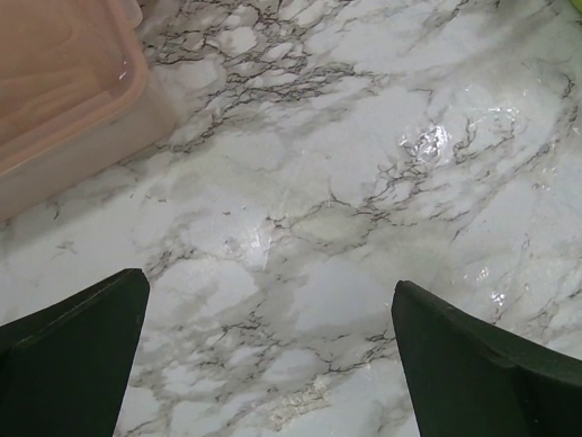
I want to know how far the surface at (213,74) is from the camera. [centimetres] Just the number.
35.9

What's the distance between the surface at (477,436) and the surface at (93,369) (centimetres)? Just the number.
9.7

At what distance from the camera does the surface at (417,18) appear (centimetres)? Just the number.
34.9

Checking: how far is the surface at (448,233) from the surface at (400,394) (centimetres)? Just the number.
12.6

